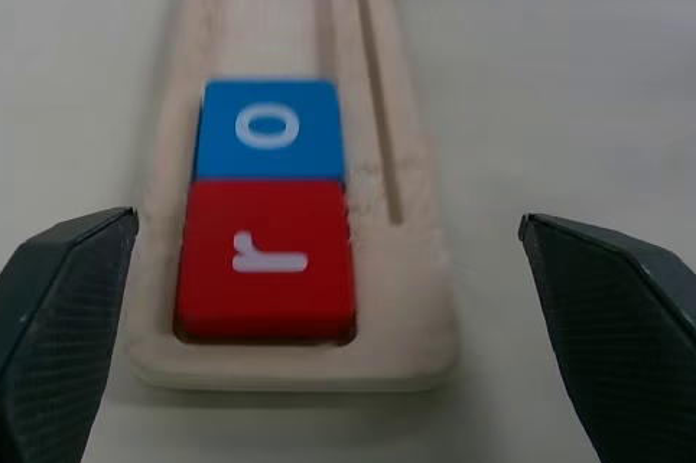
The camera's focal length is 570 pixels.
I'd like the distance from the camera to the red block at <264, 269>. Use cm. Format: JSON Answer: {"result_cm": 10.5}
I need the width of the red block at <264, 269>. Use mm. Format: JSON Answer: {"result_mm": 31}
